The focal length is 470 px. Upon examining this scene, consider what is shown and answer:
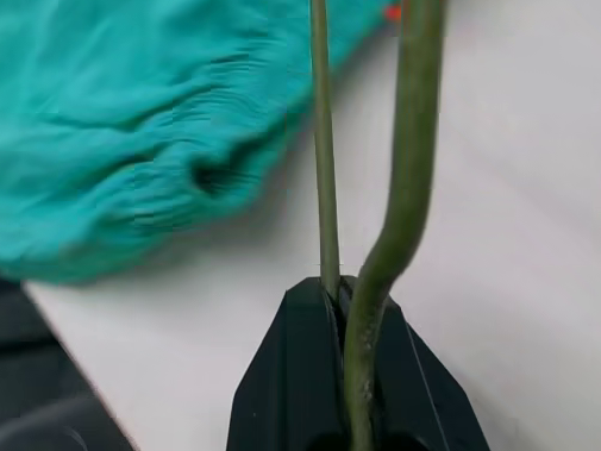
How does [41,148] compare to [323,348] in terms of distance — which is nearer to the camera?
[323,348]

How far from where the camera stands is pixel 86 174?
6.14 inches

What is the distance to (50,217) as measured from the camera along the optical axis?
0.157 metres

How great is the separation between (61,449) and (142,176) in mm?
242

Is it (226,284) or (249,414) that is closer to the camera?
(249,414)

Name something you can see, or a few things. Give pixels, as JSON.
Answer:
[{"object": "thin wire", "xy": [323, 139]}]

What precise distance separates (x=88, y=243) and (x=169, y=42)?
0.270 ft

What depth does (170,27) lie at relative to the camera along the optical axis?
179 millimetres

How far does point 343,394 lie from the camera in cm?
6.2

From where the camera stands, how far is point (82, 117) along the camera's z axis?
0.167 m

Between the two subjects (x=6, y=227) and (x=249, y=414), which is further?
(x=6, y=227)

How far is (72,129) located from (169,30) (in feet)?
0.172

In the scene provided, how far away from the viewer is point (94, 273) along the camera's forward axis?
0.162m

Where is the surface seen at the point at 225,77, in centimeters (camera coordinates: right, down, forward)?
(-2.6, -5.2, 16.5)

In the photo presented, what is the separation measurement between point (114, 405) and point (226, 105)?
108 mm

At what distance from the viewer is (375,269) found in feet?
0.198

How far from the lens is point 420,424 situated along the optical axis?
0.189 feet

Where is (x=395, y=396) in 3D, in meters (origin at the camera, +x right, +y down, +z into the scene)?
(0.012, 0.022, 0.060)
